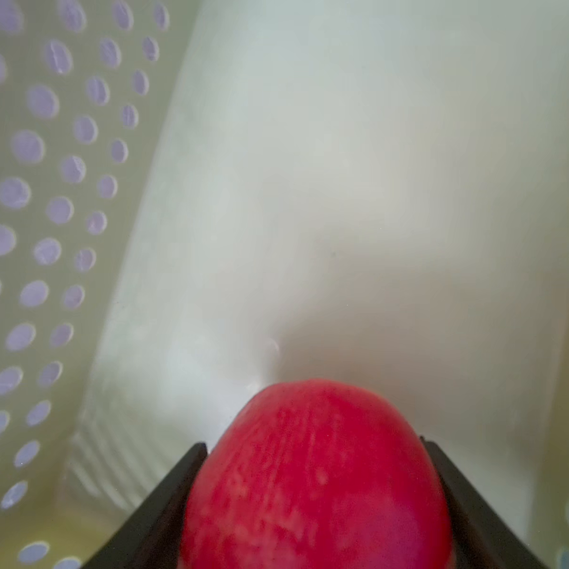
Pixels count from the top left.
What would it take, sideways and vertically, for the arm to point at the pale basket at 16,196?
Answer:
0.097 meters to the left, 0.064 meters up
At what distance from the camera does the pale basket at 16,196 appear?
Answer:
0.102 meters
